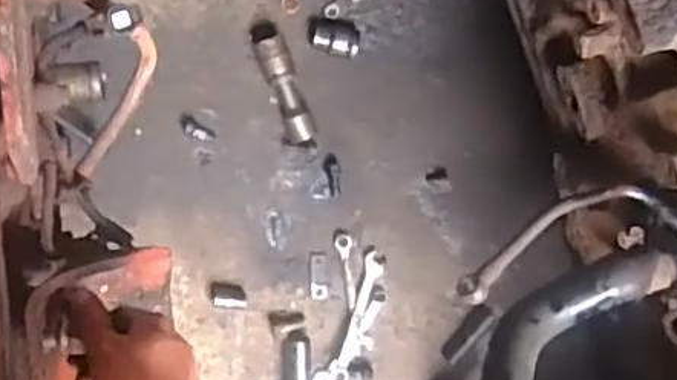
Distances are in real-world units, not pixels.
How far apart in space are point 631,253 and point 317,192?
0.427m

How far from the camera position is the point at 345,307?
3.598 ft

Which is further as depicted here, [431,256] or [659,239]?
[431,256]

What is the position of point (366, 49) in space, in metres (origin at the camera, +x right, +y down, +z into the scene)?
(0.033, -0.174, 1.083)

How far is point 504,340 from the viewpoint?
2.375ft

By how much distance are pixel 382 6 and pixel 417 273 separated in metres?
0.337

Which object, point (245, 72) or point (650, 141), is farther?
point (245, 72)

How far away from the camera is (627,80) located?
78.9 cm

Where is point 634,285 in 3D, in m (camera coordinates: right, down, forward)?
(0.242, 0.079, 0.752)

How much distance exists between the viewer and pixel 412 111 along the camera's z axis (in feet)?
3.638

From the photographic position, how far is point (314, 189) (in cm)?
108.1

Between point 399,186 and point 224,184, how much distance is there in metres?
0.220

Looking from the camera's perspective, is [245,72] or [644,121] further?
[245,72]

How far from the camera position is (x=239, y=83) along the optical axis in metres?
1.056

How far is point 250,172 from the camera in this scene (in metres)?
1.068

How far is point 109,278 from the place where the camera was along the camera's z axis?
68.1cm

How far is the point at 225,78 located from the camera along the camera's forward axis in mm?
1054

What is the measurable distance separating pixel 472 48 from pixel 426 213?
0.708 feet

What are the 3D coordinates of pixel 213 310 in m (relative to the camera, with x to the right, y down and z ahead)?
(-0.157, 0.149, 1.072)

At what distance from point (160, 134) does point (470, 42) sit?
40.6 cm

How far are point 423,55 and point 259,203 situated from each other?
278 mm
